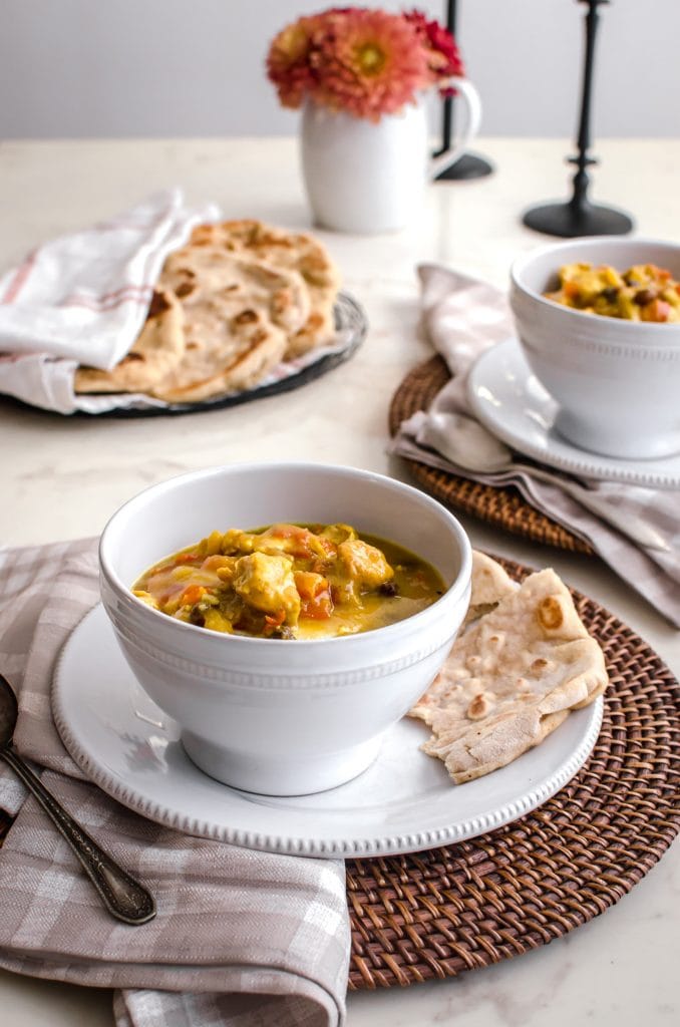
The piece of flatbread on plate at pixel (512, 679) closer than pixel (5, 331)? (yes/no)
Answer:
Yes
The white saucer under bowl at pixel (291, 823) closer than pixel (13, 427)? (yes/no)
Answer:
Yes
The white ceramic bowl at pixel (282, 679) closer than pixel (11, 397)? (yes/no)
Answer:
Yes
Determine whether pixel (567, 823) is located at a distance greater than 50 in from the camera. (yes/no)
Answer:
No
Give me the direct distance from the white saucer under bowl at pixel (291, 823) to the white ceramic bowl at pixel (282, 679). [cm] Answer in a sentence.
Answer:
The Euclidean distance from the white saucer under bowl at pixel (291, 823) to the white ceramic bowl at pixel (282, 679) measures 6.2 cm.
